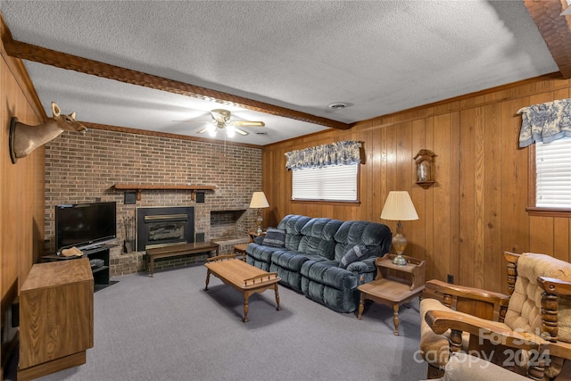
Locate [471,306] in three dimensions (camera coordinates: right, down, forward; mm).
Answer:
(1432, 893, 2090)

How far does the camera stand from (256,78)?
2.60 m

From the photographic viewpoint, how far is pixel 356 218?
171 inches

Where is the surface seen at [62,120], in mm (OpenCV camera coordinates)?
(-1851, -579, 2258)

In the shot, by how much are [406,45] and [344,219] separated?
297cm

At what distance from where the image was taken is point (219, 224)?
603cm

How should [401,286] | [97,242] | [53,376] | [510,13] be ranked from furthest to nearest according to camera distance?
[97,242], [401,286], [53,376], [510,13]

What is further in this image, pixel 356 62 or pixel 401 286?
pixel 401 286

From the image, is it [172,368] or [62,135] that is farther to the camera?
[62,135]

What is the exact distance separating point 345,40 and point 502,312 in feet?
7.61

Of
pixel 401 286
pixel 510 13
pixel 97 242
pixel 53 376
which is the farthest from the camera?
pixel 97 242

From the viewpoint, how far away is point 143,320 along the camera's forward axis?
116 inches

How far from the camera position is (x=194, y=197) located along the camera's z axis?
541 cm

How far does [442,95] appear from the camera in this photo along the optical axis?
3.08 m

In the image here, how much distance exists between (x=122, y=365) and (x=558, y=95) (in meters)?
4.49

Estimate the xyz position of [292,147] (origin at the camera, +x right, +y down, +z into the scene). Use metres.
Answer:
(0.14, -0.89, 5.63)

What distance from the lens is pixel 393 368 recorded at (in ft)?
7.00

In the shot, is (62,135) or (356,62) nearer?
(356,62)

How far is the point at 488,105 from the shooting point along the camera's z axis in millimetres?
2932

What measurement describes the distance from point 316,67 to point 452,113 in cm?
191

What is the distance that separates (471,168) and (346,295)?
6.61 feet

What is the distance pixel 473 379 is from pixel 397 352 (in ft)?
5.21

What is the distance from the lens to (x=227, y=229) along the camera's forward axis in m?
6.14
